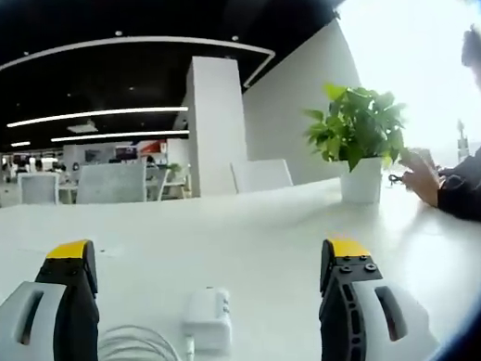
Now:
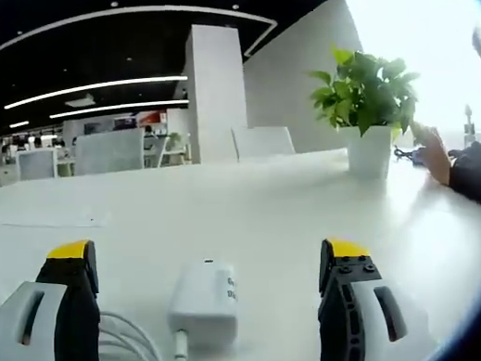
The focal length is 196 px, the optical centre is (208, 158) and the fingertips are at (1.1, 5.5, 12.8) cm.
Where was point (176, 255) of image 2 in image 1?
[181, 282]
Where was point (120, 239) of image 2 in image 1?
[130, 268]
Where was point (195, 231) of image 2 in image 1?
[197, 262]
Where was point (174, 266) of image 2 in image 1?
[180, 290]
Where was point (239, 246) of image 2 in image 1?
[235, 274]
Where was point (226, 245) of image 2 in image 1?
[225, 273]
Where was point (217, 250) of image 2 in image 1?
[216, 277]
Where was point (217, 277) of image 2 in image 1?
[217, 296]
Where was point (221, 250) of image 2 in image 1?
[219, 277]
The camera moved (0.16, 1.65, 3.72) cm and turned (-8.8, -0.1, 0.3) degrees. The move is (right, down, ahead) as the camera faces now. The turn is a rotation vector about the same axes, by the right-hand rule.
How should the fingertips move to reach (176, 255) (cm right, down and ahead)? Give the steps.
In image 1: (181, 282)
Lens distortion: too large to triangulate
Depth by eye ≈ 18.0 cm
Right of the camera ≈ -3.2 cm
Down from the camera ≈ 9.9 cm
Offset = (right, down, depth) - fingertips = (-3.2, 9.9, 18.0) - (1.1, 5.5, 12.8) = (-4.3, 4.4, 5.2) cm
Is that point where the fingertips would close? no
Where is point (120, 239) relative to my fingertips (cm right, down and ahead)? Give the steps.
In image 1: (130, 268)
Lens distortion: too large to triangulate
Depth by eye ≈ 21.2 cm
Right of the camera ≈ -10.9 cm
Down from the camera ≈ 10.2 cm
Offset = (right, down, depth) - fingertips = (-10.9, 10.2, 21.2) - (1.1, 5.5, 12.8) = (-12.0, 4.7, 8.4) cm
Is that point where the fingertips would close? no
